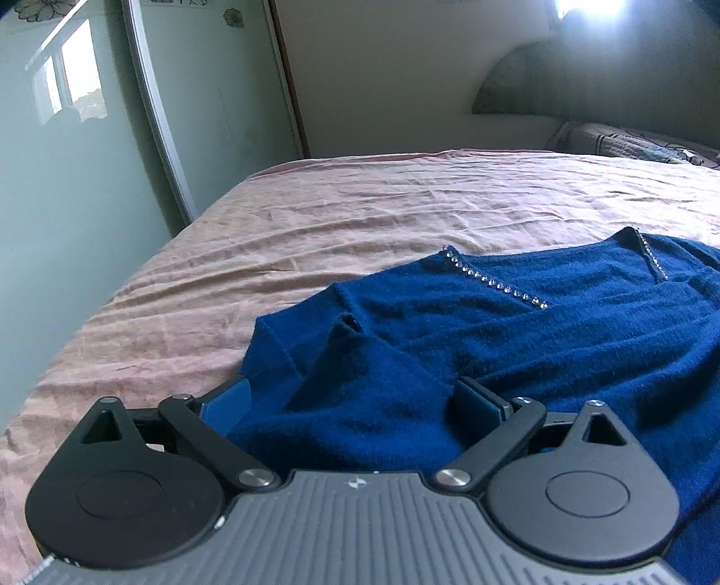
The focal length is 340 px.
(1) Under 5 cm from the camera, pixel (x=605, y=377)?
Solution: no
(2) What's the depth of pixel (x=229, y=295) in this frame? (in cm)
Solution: The depth is 25.5 cm.
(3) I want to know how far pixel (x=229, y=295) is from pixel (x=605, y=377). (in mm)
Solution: About 260 mm.
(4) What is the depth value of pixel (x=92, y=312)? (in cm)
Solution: 52.5 cm.
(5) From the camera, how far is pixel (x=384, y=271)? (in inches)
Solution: 9.4 in from the camera.
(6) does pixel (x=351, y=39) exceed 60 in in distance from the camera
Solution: no
